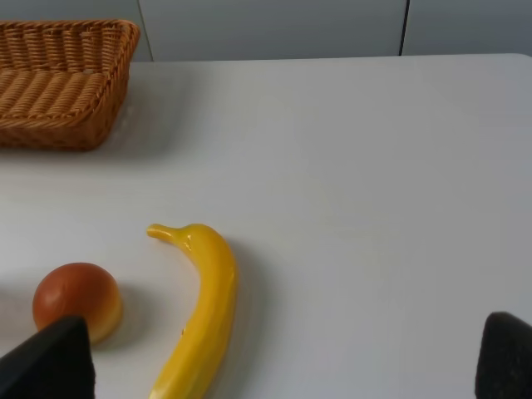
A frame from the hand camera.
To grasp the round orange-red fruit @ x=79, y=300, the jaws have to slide left.
